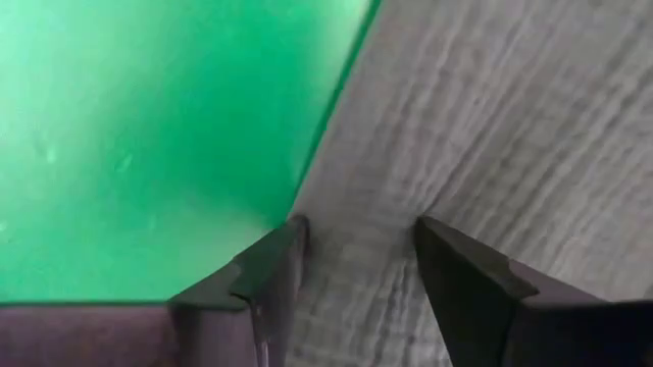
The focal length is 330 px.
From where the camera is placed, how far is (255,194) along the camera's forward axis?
10.2 centimetres

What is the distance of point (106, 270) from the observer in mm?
107

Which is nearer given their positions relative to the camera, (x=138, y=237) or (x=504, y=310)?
(x=504, y=310)

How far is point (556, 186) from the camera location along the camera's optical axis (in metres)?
0.107

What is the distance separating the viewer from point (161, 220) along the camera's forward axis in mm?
102

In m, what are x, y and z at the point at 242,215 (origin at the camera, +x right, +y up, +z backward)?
(-0.027, -0.010, -0.105)

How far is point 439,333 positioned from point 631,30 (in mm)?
113

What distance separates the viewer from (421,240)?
10.0 centimetres

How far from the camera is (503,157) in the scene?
0.345 ft

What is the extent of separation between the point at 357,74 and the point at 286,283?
0.190 ft

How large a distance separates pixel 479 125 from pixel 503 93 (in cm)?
1.1

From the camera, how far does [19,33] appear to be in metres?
0.077

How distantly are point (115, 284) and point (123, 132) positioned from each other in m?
0.054

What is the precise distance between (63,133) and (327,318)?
0.325 feet

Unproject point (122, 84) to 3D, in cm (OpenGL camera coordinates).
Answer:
(-5.2, 2.6, -8.4)

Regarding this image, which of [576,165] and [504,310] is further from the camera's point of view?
[576,165]

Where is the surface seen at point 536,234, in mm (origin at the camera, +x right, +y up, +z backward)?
(72, -17, -113)

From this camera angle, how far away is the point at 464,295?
76 mm

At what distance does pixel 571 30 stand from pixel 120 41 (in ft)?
0.390

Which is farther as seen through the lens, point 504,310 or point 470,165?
point 470,165

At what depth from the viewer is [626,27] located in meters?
0.091
